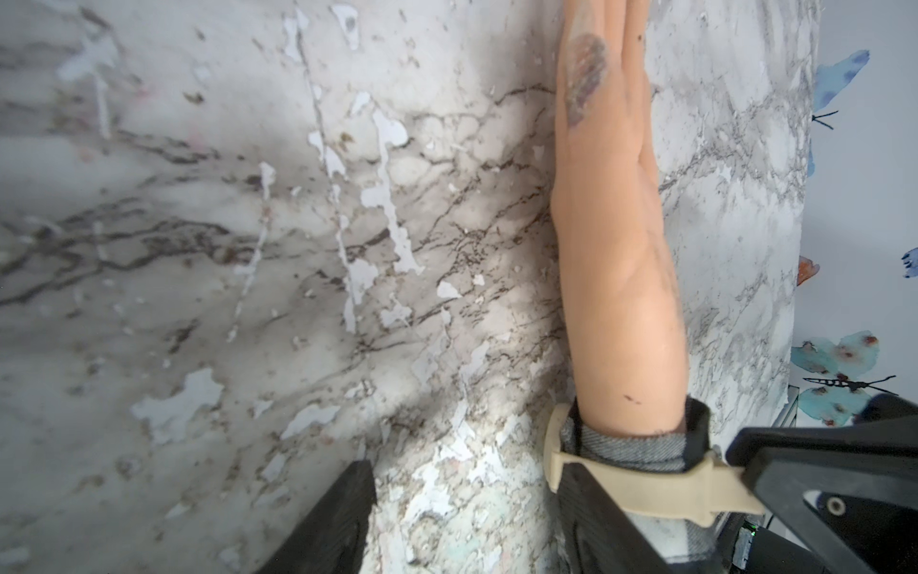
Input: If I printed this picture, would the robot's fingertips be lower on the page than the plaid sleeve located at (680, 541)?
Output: no
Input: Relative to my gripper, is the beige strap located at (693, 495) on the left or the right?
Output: right
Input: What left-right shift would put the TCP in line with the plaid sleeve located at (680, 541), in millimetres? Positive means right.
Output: +77
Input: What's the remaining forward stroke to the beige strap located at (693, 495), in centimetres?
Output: 0.6
